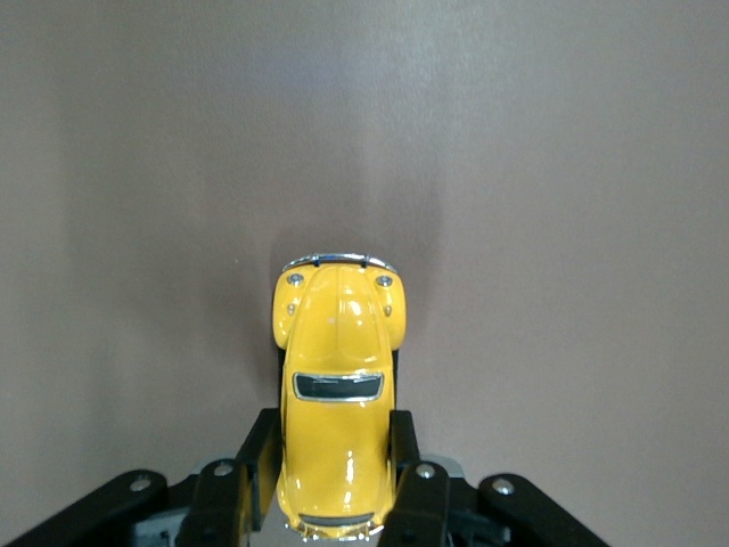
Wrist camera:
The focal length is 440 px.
* **closest to lens, the spot at (611, 67) or the spot at (353, 287):** the spot at (353, 287)
* **lens-to-spot at (635, 198) distance:** 18 cm
* **distance the spot at (668, 503) to the spot at (711, 137):** 16 cm
* **the spot at (100, 277) distance from the spot at (611, 67):** 21 cm
